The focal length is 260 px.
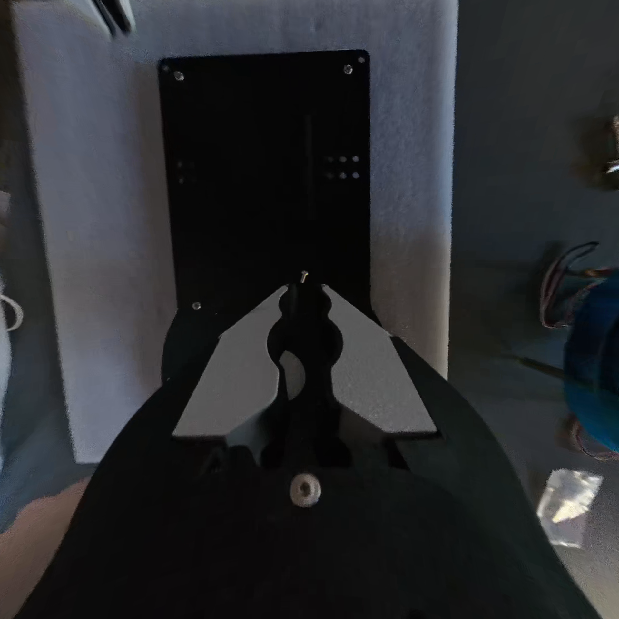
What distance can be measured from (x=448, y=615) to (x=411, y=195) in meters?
0.19

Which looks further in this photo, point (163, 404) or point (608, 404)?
point (608, 404)

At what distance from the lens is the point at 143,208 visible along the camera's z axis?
0.18 metres

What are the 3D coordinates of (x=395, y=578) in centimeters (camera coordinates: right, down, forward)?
(1.3, 4.1, 4.0)

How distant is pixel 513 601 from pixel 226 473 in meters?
0.05

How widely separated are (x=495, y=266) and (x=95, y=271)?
0.923ft

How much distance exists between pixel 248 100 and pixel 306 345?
160 millimetres

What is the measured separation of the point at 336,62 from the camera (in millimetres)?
159

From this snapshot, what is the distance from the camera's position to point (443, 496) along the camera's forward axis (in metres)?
0.05

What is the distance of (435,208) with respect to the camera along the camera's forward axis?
0.576 feet

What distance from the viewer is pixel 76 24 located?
0.541 feet

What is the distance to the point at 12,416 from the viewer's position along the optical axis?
0.20 meters

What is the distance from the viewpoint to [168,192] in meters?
0.17

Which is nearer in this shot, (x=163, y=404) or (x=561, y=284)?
(x=163, y=404)

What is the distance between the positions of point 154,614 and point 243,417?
0.04 m

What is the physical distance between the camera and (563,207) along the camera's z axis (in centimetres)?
17.9

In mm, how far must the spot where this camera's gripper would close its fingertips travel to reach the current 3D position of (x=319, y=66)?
137

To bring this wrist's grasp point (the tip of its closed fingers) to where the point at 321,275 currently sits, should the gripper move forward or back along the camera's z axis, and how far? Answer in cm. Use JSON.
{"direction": "forward", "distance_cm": 2.0}

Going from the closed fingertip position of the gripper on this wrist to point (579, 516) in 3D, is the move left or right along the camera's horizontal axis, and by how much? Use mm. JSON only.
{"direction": "right", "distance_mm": 214}

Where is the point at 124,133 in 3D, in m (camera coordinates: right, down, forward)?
(-0.123, -0.116, 0.172)

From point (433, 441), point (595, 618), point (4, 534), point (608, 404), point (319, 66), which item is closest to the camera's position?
point (595, 618)

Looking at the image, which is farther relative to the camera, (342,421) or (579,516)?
(579,516)

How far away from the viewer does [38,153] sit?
0.17 meters

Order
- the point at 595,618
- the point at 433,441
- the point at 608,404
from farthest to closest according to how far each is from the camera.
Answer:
the point at 608,404 > the point at 433,441 > the point at 595,618

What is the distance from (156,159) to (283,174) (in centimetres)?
8.7

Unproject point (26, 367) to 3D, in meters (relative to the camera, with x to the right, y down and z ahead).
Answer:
(-0.210, 0.043, 0.193)

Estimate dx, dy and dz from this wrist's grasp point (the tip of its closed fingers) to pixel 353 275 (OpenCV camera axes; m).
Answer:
(0.031, -0.009, 0.020)
